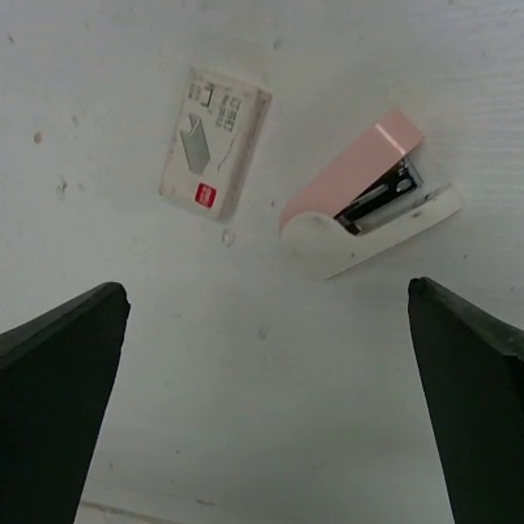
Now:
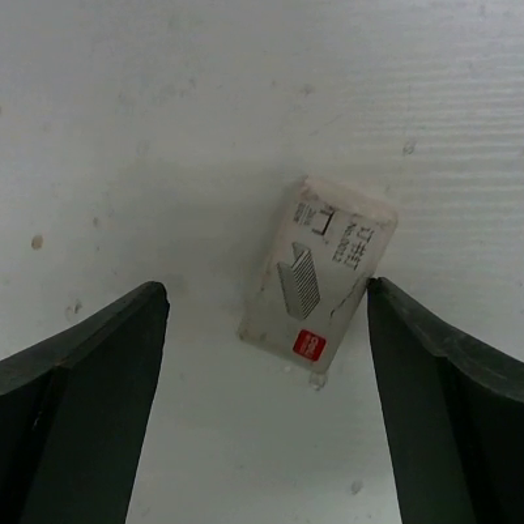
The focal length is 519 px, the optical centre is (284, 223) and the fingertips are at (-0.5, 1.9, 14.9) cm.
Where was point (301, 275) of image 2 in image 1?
[196, 139]
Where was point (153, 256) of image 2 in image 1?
[113, 141]
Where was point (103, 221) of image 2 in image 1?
[79, 118]
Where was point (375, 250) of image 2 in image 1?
[243, 115]
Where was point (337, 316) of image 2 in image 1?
[222, 170]
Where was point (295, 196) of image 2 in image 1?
[189, 78]
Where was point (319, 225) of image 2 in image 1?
[204, 99]
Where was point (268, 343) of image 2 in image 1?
[178, 195]
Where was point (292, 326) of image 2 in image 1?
[193, 180]
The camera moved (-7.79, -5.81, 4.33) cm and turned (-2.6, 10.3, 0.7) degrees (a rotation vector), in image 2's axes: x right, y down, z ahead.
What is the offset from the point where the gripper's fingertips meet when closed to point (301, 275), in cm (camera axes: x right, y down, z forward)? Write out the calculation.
Same point in image 1: (196, 139)
Lens distortion: small
Corrected for the turn = (196, 139) rotated by (2.6, -10.3, -0.7) degrees = (93, 112)
Parallax in x = 93 − 301 = -208 px
Pixels from centre = 93 − 284 = -191 px
Depth = (focal length × move right − pixels from centre × move ahead) ÷ parallax = (519 × (-7.79) − (-191) × 4.33) ÷ (-208) = (-4043.01 − (-827.03)) ÷ (-208) = -3215.98 ÷ (-208) = 15.5 cm
Right of the camera = (x − centre x) × depth ÷ focal length = (301 − 284) × 15.5 ÷ 519 = 0.5 cm
Down from the camera = (y − centre y) × depth ÷ focal length = (275 − 223) × 15.5 ÷ 519 = 1.6 cm
Offset = (right, down, depth) − fingertips = (0.5, 1.6, 15.5) − (-0.5, 1.9, 14.9) = (1.0, -0.3, 0.6) cm
Between the fingers? maybe
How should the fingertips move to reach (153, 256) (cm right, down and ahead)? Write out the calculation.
Same point in image 1: (113, 141)
Lens distortion: small
Corrected for the turn = (113, 141) rotated by (2.6, -10.3, -0.7) degrees = (-2, 112)
Parallax in x = -2 − 153 = -155 px
Pixels from centre = -2 − 284 = -286 px
Depth = (focal length × move right − pixels from centre × move ahead) ÷ parallax = (519 × (-7.79) − (-286) × 4.33) ÷ (-155) = (-4043.01 − (-1238.38)) ÷ (-155) = -2804.63 ÷ (-155) = 18.1 cm
Right of the camera = (x − centre x) × depth ÷ focal length = (153 − 284) × 18.1 ÷ 519 = -4.6 cm
Down from the camera = (y − centre y) × depth ÷ focal length = (256 − 223) × 18.1 ÷ 519 = 1.2 cm
Offset = (right, down, depth) − fingertips = (-4.6, 1.2, 18.1) − (-0.5, 1.9, 14.9) = (-4.1, -0.7, 3.2) cm
Between the fingers? no
